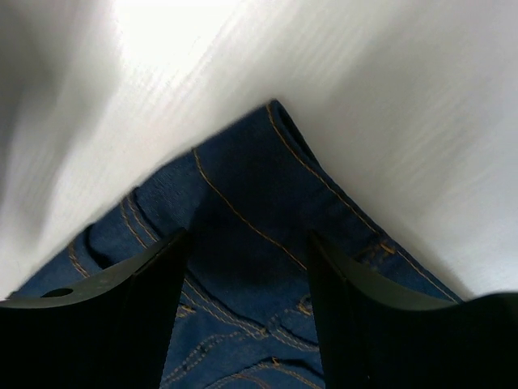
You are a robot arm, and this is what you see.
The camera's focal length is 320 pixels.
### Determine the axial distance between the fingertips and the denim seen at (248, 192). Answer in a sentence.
In the gripper's forward direction, the gap from the tips to the denim seen at (248, 192) measures 1.1 centimetres.

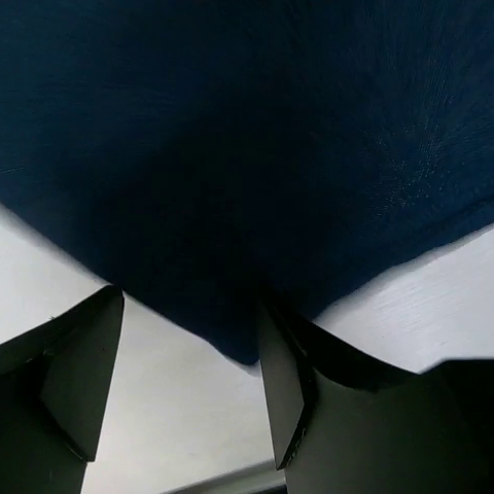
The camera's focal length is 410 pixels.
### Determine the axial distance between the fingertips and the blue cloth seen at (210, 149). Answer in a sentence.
In the gripper's forward direction, the gap from the tips to the blue cloth seen at (210, 149) measures 3.5 centimetres.

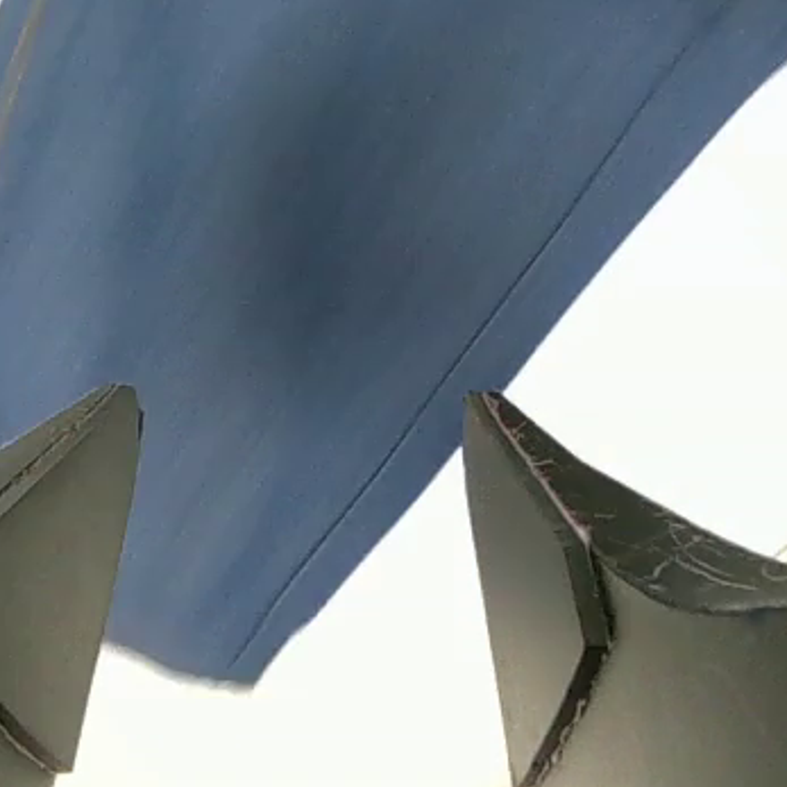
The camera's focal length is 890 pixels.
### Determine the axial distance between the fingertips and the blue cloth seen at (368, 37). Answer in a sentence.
In the gripper's forward direction, the gap from the tips to the blue cloth seen at (368, 37) measures 10.2 centimetres.

